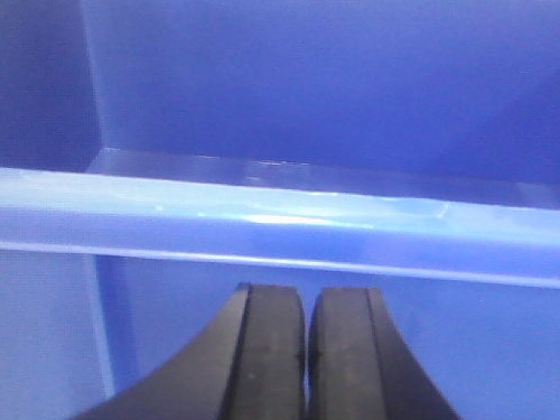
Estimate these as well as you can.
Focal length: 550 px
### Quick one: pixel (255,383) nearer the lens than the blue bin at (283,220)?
Yes.

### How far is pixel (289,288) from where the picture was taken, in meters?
It's 0.120 meters away.

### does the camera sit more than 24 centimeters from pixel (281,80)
Yes.

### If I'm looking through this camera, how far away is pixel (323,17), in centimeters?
About 42.3 centimeters.

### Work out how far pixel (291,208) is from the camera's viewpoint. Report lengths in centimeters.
Estimated at 11.7 centimeters.

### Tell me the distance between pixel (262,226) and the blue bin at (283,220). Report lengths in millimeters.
About 5 millimeters, straight-line.

